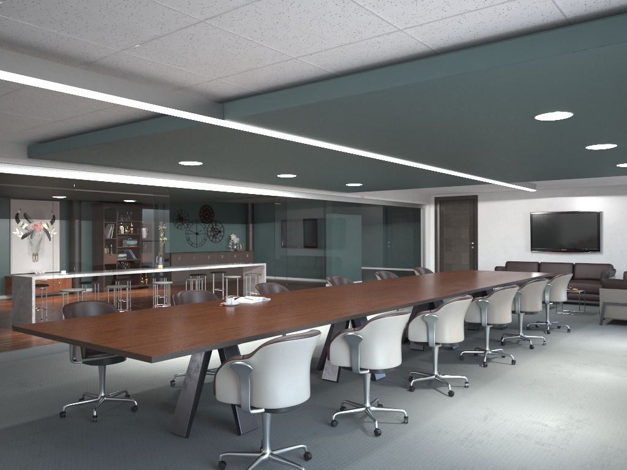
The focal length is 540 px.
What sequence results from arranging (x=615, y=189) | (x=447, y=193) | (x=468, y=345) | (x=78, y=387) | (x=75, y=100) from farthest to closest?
(x=447, y=193) > (x=615, y=189) > (x=468, y=345) > (x=78, y=387) > (x=75, y=100)

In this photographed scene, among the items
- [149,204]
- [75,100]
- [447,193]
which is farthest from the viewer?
[447,193]

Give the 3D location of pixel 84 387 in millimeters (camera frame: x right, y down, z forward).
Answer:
(-1883, 1254, 4459)

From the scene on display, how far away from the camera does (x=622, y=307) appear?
739 cm

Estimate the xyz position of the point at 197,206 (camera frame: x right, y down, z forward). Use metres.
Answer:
(-3.16, -0.78, 14.81)

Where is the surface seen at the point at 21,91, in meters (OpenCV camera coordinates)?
(-1.91, -0.94, 3.56)

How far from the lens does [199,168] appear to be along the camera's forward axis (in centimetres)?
634

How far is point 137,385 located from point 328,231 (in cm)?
561

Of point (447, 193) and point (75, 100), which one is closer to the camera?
point (75, 100)

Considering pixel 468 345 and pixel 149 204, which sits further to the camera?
pixel 149 204

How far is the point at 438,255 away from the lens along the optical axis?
12.6 metres

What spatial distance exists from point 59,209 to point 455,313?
426cm

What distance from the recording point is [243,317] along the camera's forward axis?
3.57 m

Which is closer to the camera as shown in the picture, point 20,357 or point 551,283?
point 20,357

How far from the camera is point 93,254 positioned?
20.2ft

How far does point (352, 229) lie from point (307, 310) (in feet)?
21.3

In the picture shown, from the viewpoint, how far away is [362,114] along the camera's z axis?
3528 millimetres

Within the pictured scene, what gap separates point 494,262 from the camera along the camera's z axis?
1183 cm

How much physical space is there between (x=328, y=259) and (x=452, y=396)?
18.4 ft

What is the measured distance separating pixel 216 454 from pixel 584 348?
4539 mm

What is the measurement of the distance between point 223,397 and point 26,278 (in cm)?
380

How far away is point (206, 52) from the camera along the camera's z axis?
2.82 meters

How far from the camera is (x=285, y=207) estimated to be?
8797mm
